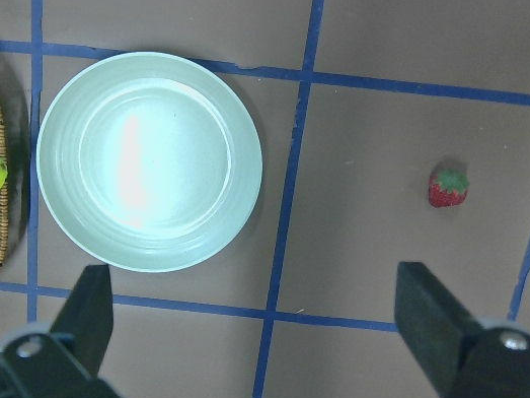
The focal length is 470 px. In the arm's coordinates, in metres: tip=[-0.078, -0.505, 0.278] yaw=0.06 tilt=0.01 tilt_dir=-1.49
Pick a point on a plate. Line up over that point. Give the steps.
Plate: pixel (151, 157)
Going straight down, the gripper lands at: (238, 138)
Offset right in the image: about -0.079 m
Offset up in the image: about -0.018 m
Image right, in the arm's axes = (cos(yaw), sin(yaw)) = (cos(0.06), sin(0.06)) = (0.998, 0.060)
Image up, in the arm's axes = (-sin(yaw), cos(yaw)) = (-0.060, 0.998)
Move = offset right * image right + offset up * image up = -0.079 * (0.998, 0.060) + (-0.018) * (-0.060, 0.998) = (-0.078, -0.023) m
New position = tip + move = (-0.078, -0.505) + (-0.078, -0.023) = (-0.156, -0.528) m
Length of the move = sqrt((-0.078)^2 + (-0.023)^2) = 0.081 m
Already lined up (within 0.02 m)? 0.081 >= 0.02, so no
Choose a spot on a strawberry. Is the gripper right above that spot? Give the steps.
Strawberry: pixel (448, 185)
Going straight down, the gripper lands at: (238, 138)
Offset right in the image: about 0.182 m
Offset up in the image: about -0.041 m
Image right, in the arm's axes = (cos(yaw), sin(yaw)) = (cos(0.06), sin(0.06)) = (0.998, 0.060)
Image up, in the arm's axes = (-sin(yaw), cos(yaw)) = (-0.060, 0.998)
Move = offset right * image right + offset up * image up = 0.182 * (0.998, 0.060) + (-0.041) * (-0.060, 0.998) = (0.184, -0.030) m
New position = tip + move = (-0.078, -0.505) + (0.184, -0.030) = (0.106, -0.535) m
Length of the move = sqrt(0.184^2 + (-0.030)^2) = 0.186 m
Lined up (within 0.02 m)? 0.186 >= 0.02, so no
